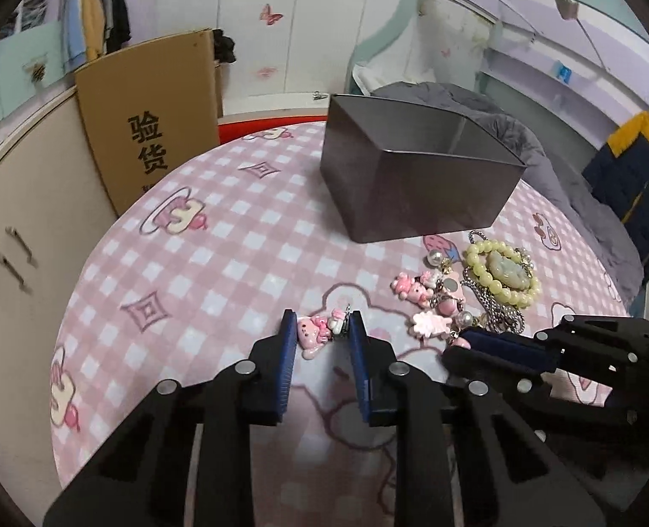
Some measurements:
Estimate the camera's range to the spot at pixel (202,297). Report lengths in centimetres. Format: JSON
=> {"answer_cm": 13}
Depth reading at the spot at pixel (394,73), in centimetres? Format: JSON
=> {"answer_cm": 131}
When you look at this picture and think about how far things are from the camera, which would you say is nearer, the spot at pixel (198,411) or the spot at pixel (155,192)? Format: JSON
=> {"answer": "spot at pixel (198,411)"}
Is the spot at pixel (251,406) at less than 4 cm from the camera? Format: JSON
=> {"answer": false}
